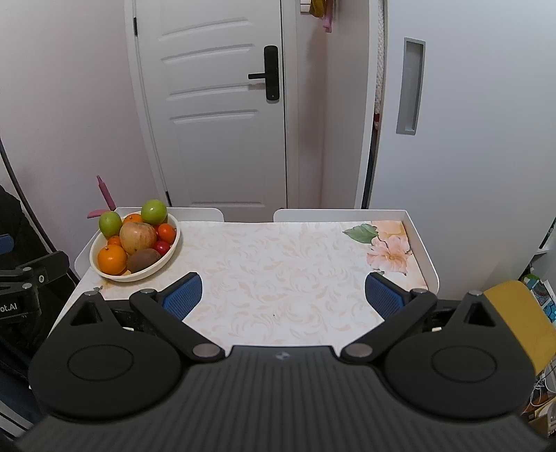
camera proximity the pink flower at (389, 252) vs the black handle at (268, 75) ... The pink flower.
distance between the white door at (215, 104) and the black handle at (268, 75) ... 314mm.
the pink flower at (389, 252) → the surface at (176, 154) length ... 1317mm.
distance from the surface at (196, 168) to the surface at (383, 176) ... 1179mm.
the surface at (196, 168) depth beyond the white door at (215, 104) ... 228mm.
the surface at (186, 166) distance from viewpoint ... 1441mm.
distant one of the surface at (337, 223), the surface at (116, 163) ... The surface at (116, 163).
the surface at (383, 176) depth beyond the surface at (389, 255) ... 88mm.
